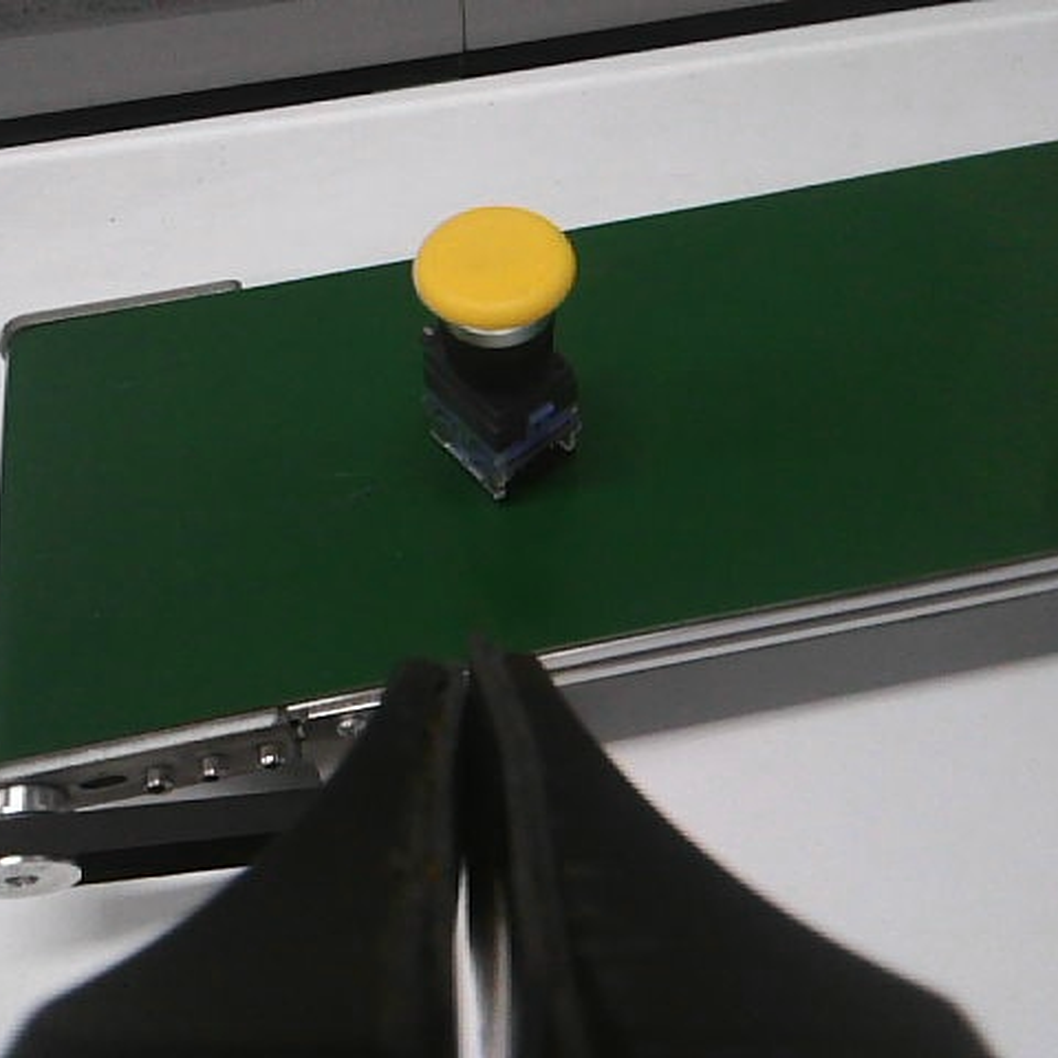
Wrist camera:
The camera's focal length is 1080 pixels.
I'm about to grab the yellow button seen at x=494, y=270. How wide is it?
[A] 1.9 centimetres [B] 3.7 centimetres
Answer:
B
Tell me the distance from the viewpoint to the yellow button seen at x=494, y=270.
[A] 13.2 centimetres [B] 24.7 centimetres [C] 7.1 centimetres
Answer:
B
